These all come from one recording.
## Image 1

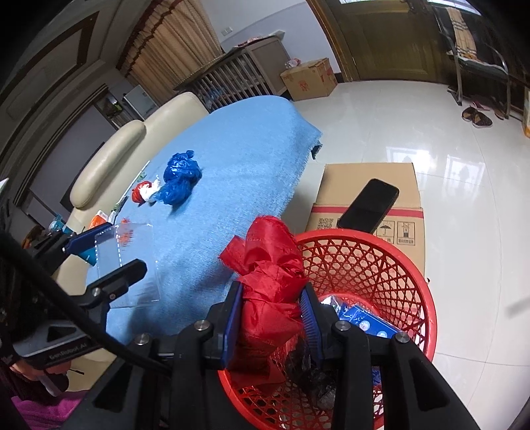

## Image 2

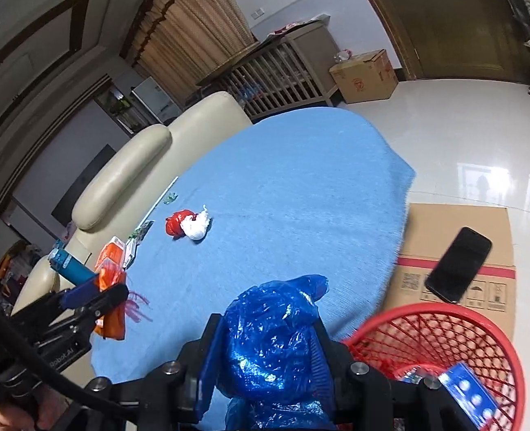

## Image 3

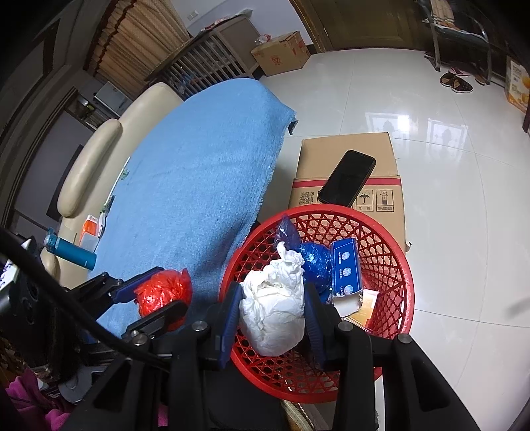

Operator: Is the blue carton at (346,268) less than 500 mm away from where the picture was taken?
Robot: yes
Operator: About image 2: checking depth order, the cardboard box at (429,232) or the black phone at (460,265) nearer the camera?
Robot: the black phone
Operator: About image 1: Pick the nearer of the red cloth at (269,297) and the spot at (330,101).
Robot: the red cloth at (269,297)
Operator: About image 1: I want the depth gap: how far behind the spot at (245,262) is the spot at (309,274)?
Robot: about 164 mm
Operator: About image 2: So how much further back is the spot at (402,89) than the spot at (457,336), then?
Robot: about 1676 mm
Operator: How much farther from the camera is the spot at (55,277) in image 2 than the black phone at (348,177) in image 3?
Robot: 321 mm
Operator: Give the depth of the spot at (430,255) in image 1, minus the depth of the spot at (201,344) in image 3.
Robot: 569 mm
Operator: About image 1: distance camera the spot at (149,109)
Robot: about 3507 mm
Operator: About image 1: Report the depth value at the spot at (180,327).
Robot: about 225 mm
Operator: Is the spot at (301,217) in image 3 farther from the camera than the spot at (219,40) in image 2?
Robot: no
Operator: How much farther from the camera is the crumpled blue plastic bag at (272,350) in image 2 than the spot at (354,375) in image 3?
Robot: 51 mm
